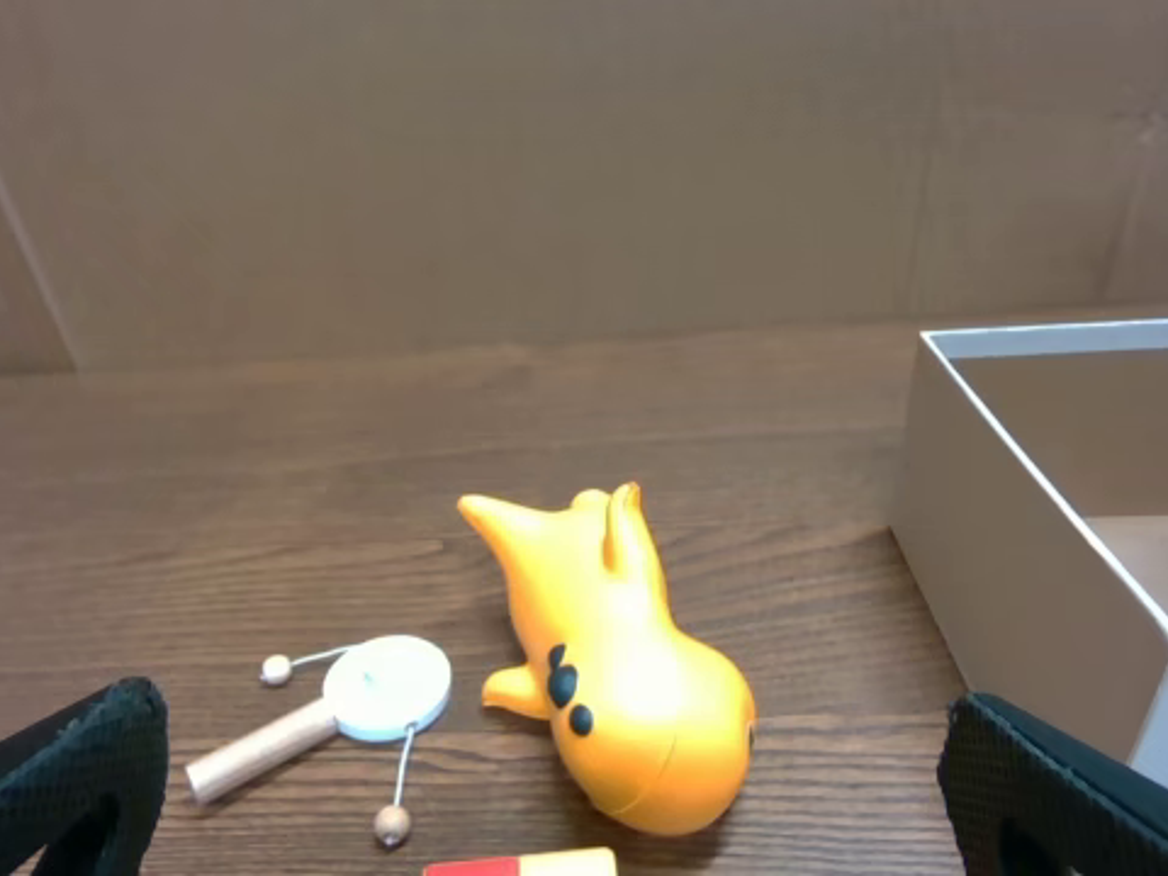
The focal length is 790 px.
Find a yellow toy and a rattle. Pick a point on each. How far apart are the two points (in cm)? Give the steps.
Yellow toy: pixel (621, 670), depth: about 24.1 cm
Rattle: pixel (354, 709), depth: about 30.0 cm
Gap in the image plane: about 10.3 cm
Depth gap = 30.0 - 24.1 = 5.9 cm
Distance = sqrt(gap in the image plane^2 + depth gap^2) = sqrt(10.3^2 + 5.9^2) = 11.9 cm
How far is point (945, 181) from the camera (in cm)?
54.6
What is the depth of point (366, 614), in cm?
36.3
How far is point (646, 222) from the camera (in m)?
0.564
